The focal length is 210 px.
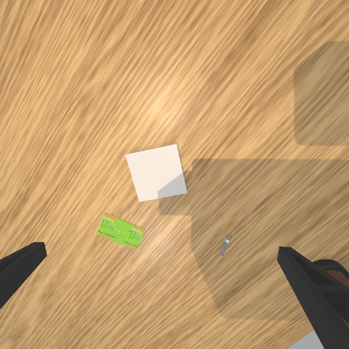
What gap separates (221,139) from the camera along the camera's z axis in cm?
36.2

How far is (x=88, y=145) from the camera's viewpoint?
382 millimetres

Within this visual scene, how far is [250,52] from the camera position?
1.051 ft

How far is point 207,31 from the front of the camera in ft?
1.040

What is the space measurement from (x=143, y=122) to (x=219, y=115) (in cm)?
12.9

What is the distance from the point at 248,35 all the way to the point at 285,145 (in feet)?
0.597

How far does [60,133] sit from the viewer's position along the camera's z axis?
38.0 cm

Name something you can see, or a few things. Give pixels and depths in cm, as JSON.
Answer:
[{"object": "card", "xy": [120, 231], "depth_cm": 42.9}, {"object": "tile", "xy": [157, 172], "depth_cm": 38.2}, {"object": "bolt", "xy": [227, 241], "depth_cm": 40.7}]

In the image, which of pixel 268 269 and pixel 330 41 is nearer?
pixel 330 41

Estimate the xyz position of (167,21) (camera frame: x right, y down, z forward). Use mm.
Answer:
(-10, -228, 317)

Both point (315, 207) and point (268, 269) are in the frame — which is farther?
point (268, 269)

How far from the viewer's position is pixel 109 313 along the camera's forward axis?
49.8cm

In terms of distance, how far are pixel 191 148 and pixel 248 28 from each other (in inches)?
7.76

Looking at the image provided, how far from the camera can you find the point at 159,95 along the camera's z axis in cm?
34.8

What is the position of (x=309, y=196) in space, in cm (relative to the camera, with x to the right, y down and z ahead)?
(24.5, 4.0, 38.1)

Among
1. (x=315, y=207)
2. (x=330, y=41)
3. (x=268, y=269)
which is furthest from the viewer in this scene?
(x=268, y=269)

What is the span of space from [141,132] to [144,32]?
0.149 meters

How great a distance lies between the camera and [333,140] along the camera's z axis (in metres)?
0.349
